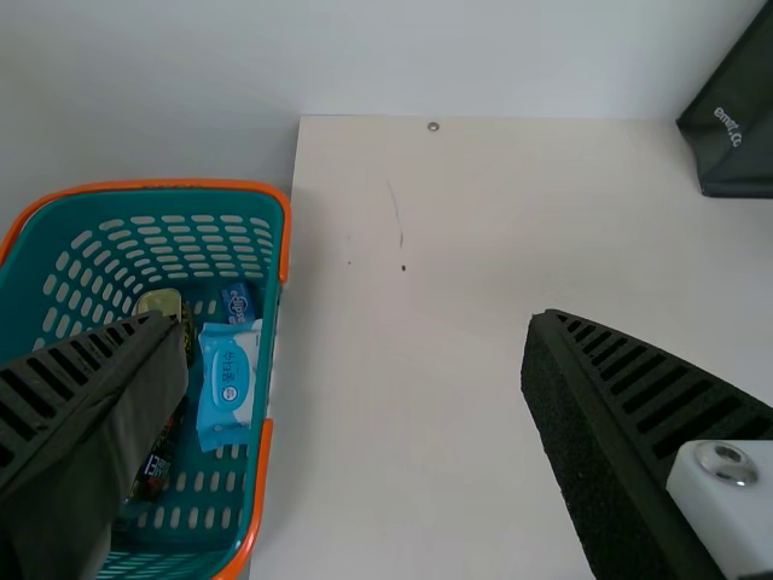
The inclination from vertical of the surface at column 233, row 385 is 82°.
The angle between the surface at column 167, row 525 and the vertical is 87°.
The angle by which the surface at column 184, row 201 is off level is 83°.
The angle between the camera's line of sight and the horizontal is 64°.
